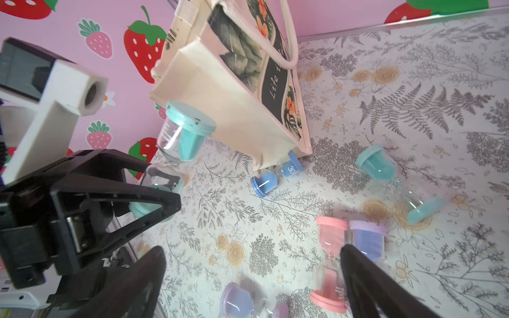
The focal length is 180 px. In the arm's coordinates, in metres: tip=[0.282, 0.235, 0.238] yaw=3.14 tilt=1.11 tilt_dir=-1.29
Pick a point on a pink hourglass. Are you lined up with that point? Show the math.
Pink hourglass: pixel (327, 295)
Spot straight below the gripper: (325, 271)
Error right in the image ≈ 0.000 m
Error up in the image ≈ -0.024 m
Image right, in the arm's axes = (cos(yaw), sin(yaw)) = (cos(3.14), sin(3.14)) = (-1.000, 0.002)
Image up, in the arm's axes = (-sin(yaw), cos(yaw)) = (-0.002, -1.000)
Move = error right × image right + error up × image up = 0.000 × (-1.000, 0.002) + (-0.024) × (-0.002, -1.000) = (0.000, 0.024) m
New position = tip + move = (0.282, 0.235) + (0.000, 0.024) = (0.282, 0.259) m
Length of the move = √(0.000² + 0.024²) = 0.024 m
Lined up (within 0.02 m)? 0.024 ≥ 0.02, so no
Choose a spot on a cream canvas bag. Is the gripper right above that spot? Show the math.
Cream canvas bag: pixel (225, 69)
Spot straight below the gripper: (325, 271)
Error right in the image ≈ -0.033 m
Error up in the image ≈ 0.179 m
Image right, in the arm's axes = (cos(yaw), sin(yaw)) = (cos(3.14), sin(3.14)) = (-1.000, 0.002)
Image up, in the arm's axes = (-sin(yaw), cos(yaw)) = (-0.002, -1.000)
Move = error right × image right + error up × image up = -0.033 × (-1.000, 0.002) + 0.179 × (-0.002, -1.000) = (0.033, -0.179) m
New position = tip + move = (0.282, 0.235) + (0.033, -0.179) = (0.315, 0.056) m
Length of the move = √(0.033² + (-0.179)²) = 0.182 m
Lined up (within 0.02 m)? 0.182 ≥ 0.02, so no
